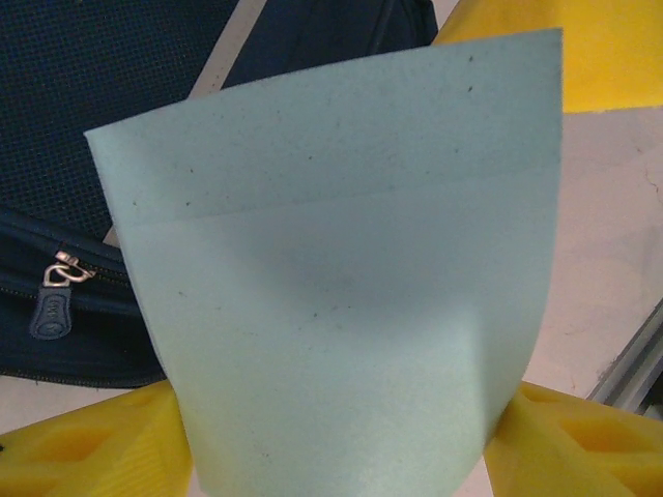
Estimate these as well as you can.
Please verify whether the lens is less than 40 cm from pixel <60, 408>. Yes.
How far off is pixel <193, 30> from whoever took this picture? Approximately 17.6 cm.
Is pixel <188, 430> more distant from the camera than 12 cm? No.
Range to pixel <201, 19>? Approximately 17.8 cm.
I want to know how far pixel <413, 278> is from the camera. Approximately 6.3 cm.
